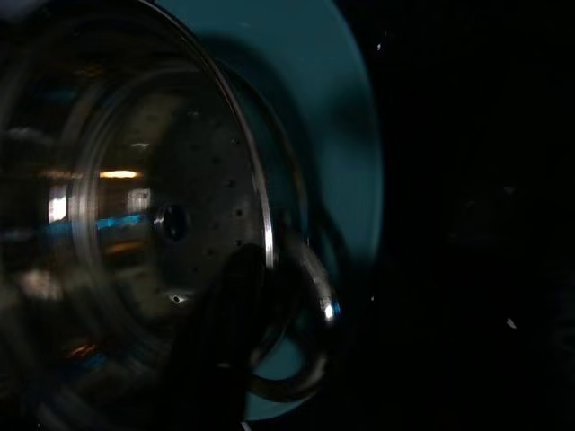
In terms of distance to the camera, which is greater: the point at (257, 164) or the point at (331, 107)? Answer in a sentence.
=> When the point at (257, 164) and the point at (331, 107) are compared by camera distance, the farther is the point at (331, 107).
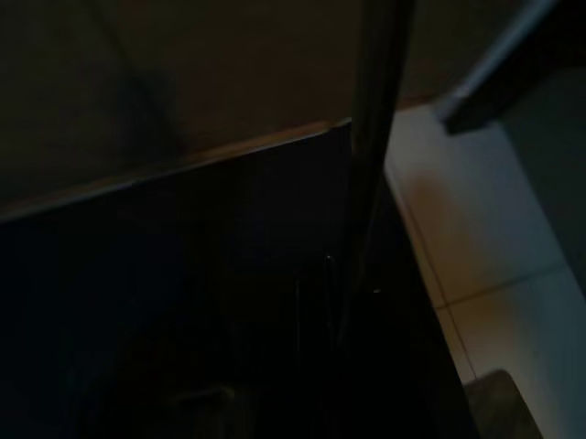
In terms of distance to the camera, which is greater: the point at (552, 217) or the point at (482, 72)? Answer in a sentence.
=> When the point at (552, 217) and the point at (482, 72) are compared by camera distance, the farther is the point at (552, 217).
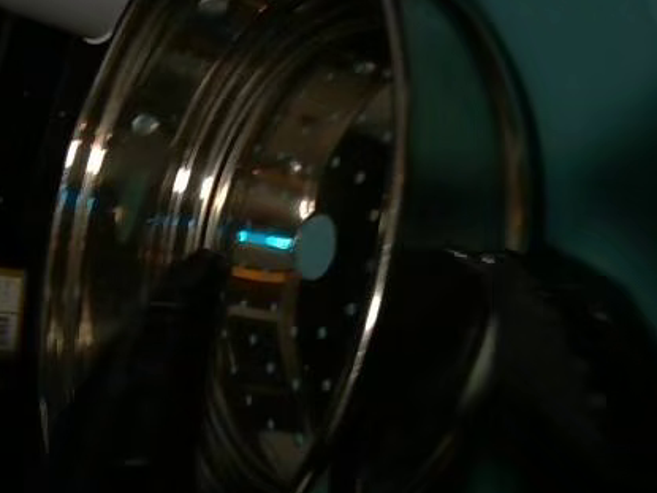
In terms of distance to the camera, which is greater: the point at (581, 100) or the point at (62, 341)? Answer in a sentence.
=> When the point at (581, 100) and the point at (62, 341) are compared by camera distance, the farther is the point at (62, 341).
